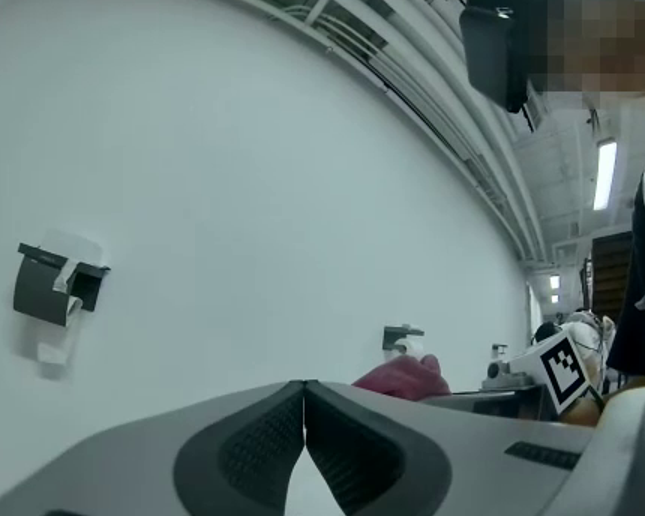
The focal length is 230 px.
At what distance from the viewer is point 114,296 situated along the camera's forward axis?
1.275 ft

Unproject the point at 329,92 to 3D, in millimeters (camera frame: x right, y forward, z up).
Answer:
(49, 1011, 838)

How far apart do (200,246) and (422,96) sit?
1668 mm

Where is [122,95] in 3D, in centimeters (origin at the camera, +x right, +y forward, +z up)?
(-58.1, 44.2, 50.0)

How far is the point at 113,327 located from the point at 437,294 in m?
1.395

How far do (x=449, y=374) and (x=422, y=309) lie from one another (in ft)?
1.680

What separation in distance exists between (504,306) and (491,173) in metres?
1.456

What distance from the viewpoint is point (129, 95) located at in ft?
1.499

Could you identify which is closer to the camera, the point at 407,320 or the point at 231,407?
the point at 231,407

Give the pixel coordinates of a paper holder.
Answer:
(56, 288)

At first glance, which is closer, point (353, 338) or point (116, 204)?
point (116, 204)

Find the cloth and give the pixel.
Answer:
(404, 375)

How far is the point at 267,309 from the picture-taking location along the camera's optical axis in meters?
0.618

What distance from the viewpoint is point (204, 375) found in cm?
47.7

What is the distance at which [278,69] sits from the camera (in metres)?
0.842

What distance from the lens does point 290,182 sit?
0.754m

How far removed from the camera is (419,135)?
154.7 centimetres

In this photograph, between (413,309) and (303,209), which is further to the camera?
(413,309)

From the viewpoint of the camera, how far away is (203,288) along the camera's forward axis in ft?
1.714
